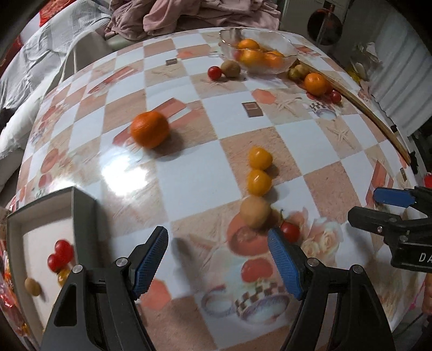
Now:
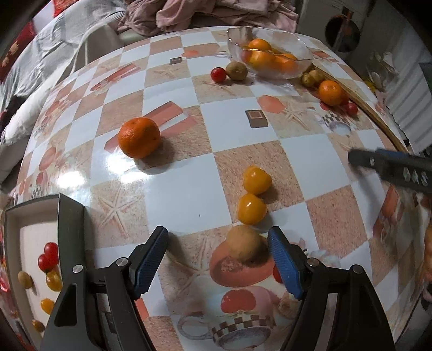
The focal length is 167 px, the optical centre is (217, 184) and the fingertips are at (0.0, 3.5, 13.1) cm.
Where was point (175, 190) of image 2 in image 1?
[188, 173]
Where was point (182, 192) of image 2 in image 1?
[195, 174]
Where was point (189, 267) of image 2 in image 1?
[207, 241]
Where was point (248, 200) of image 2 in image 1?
[256, 174]
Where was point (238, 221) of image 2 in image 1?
[248, 194]
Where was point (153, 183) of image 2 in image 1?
[166, 169]
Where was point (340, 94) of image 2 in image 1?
[324, 84]
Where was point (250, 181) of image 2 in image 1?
[255, 159]
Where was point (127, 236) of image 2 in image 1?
[144, 221]
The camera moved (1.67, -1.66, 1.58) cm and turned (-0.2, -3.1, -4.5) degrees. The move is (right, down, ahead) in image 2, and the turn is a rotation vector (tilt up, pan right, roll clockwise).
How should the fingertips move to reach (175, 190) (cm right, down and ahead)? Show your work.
Match in image 1: (188, 173)
Lens distortion: small
Corrected for the turn = (188, 173) rotated by (0.2, 3.1, 4.5) degrees = (198, 171)
Parallax in x = 198 - 175 = 23 px
Pixels from centre = 198 - 217 = -19 px
Depth = (focal length * move right - pixels from centre * move ahead) / parallax = (167 * 1.67 - (-19) * 1.58) / 23 = (278.89 - (-30.02)) / 23 = 308.91 / 23 = 13.4 cm
Right of the camera = (x - centre x) * depth / focal length = (175 - 217) * 13.4 / 167 = -3.4 cm
Down from the camera = (y - centre y) * depth / focal length = (190 - 184) * 13.4 / 167 = 0.5 cm
From the fingertips = (right, down, depth) - fingertips = (-3.4, 0.5, 13.4) - (0.0, 3.5, 13.1) = (-3.4, -3.0, 0.3) cm
Would closing now pinch that exact spot? no
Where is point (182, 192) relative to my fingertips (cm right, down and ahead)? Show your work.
Match in image 1: (195, 174)
Lens distortion: small
Corrected for the turn = (195, 174) rotated by (0.2, 3.1, 4.5) degrees = (205, 172)
Parallax in x = 205 - 182 = 23 px
Pixels from centre = 205 - 217 = -12 px
Depth = (focal length * move right - pixels from centre * move ahead) / parallax = (167 * 1.67 - (-12) * 1.58) / 23 = (278.89 - (-18.96)) / 23 = 297.85 / 23 = 13.0 cm
Right of the camera = (x - centre x) * depth / focal length = (182 - 217) * 13.0 / 167 = -2.7 cm
Down from the camera = (y - centre y) * depth / focal length = (192 - 184) * 13.0 / 167 = 0.6 cm
From the fingertips = (right, down, depth) - fingertips = (-2.7, 0.6, 13.0) - (0.0, 3.5, 13.1) = (-2.7, -2.9, -0.1) cm
Would closing now pinch that exact spot? no
